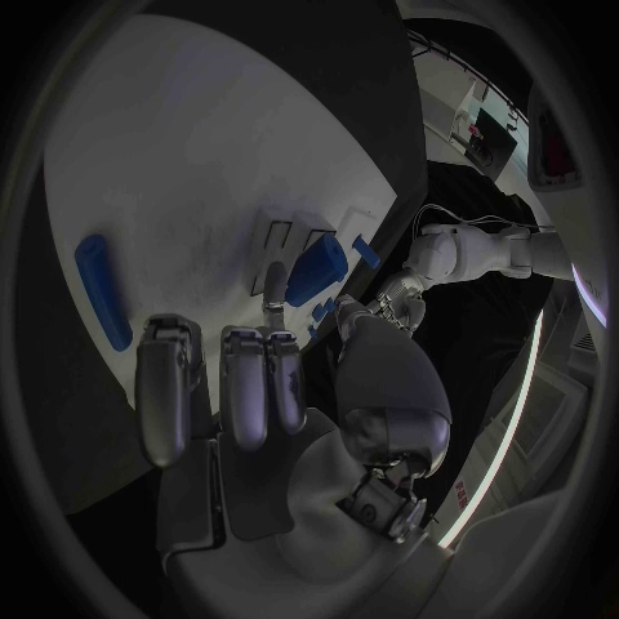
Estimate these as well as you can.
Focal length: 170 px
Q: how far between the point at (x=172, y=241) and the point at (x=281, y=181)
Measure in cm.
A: Estimated: 7.0 centimetres.
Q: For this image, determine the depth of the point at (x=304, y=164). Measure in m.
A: It's roughly 0.101 metres from the lens.
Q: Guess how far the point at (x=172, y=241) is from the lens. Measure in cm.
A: 7.0 centimetres from the camera.
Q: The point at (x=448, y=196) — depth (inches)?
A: I'd say 33.5 inches.
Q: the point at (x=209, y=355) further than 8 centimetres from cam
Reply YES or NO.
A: YES
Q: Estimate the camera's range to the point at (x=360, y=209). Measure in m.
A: Roughly 0.199 metres.
